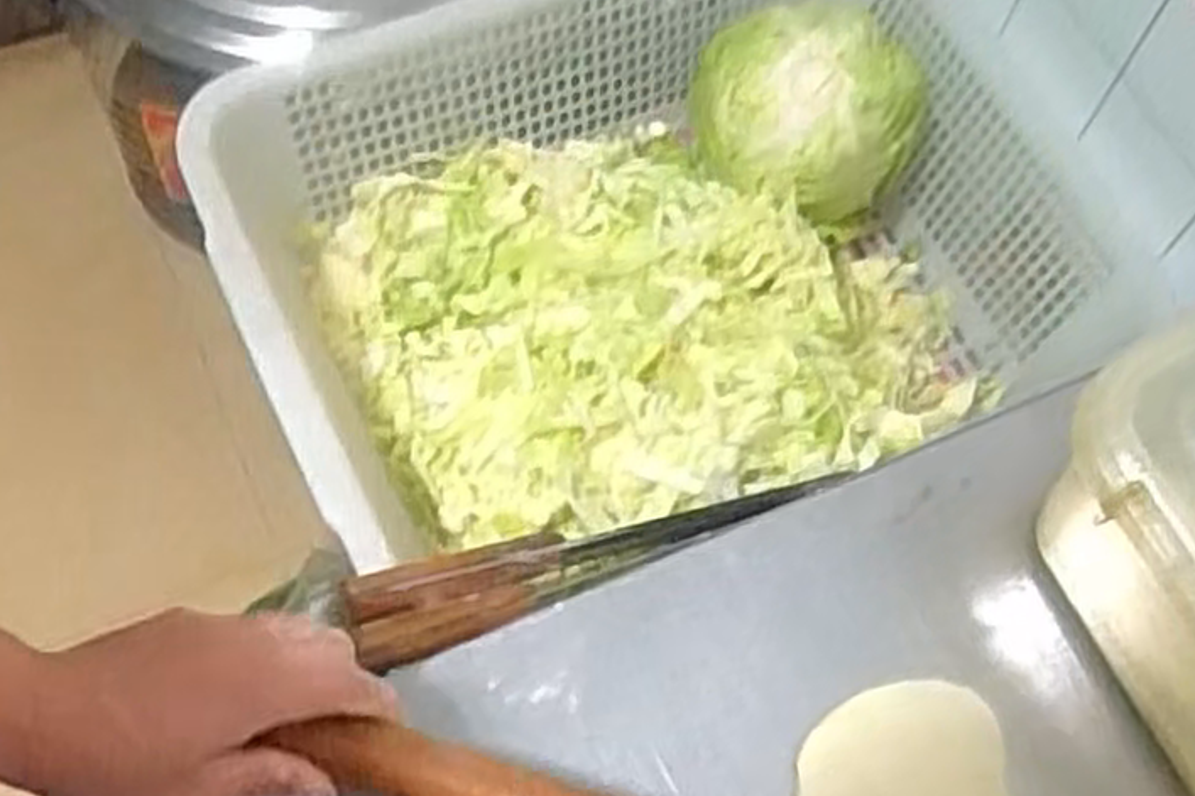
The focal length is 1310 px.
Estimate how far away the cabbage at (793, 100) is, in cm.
92.4
